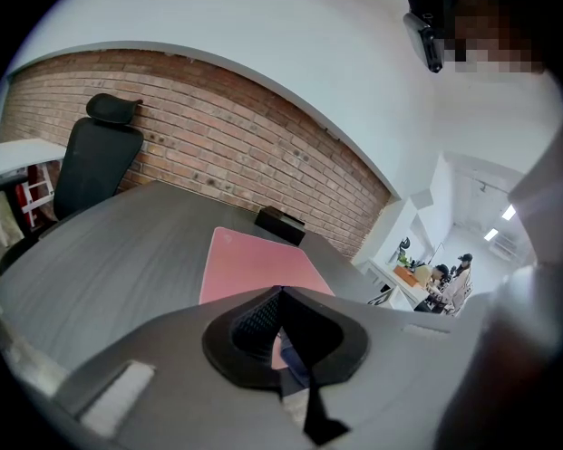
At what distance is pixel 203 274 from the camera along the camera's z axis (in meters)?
0.27

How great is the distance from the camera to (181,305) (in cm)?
18.5

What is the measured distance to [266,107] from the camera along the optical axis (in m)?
0.59

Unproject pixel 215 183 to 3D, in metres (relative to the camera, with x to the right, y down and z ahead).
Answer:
(-0.363, -0.228, 0.686)

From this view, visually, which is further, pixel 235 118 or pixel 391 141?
pixel 391 141

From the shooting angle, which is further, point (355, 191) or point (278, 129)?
point (355, 191)

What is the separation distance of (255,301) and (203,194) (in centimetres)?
77.0

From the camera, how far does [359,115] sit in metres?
0.62

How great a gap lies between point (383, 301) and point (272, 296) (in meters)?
0.15

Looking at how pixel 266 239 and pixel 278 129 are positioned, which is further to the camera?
pixel 278 129

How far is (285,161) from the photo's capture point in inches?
29.67

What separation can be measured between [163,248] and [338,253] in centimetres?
89.1

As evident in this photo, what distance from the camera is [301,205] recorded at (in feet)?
3.00

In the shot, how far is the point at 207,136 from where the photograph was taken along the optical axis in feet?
1.86

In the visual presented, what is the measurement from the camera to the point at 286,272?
42.8 centimetres

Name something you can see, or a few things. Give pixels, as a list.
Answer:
- black office chair [99, 161]

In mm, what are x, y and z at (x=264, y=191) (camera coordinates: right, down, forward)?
(-103, -201, 795)

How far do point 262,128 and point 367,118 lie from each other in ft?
2.17
